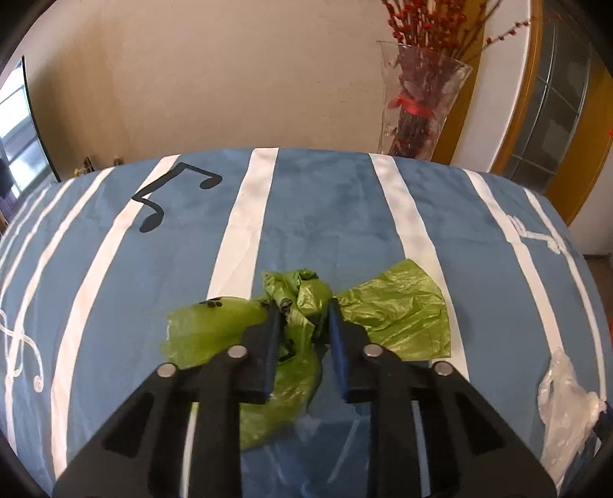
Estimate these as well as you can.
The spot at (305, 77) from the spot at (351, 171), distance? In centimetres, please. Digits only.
44.0
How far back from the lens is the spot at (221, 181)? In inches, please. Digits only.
8.3
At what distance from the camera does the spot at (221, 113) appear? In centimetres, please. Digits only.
54.9
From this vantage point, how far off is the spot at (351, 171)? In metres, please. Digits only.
0.223
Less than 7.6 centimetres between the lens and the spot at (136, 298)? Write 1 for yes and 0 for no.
0
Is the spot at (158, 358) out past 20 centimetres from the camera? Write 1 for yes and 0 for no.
0
